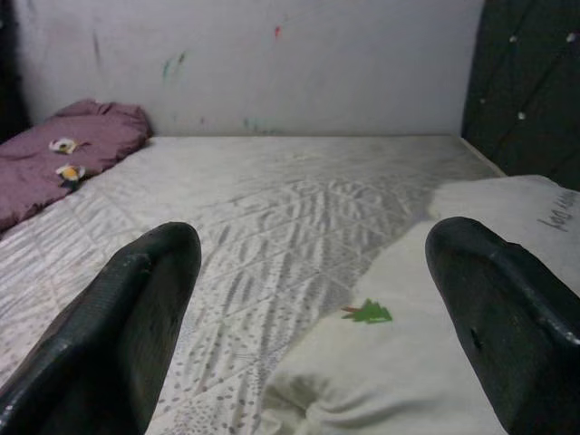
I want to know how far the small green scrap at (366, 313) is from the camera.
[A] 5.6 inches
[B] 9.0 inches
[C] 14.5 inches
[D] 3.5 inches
C
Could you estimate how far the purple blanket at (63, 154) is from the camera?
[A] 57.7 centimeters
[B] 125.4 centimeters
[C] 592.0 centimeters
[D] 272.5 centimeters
B
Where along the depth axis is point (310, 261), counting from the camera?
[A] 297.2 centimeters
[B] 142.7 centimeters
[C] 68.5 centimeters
C
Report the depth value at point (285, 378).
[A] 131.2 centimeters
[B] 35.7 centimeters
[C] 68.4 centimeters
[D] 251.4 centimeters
B
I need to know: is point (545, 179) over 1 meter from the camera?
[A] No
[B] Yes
A
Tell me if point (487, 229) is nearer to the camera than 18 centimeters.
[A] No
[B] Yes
B
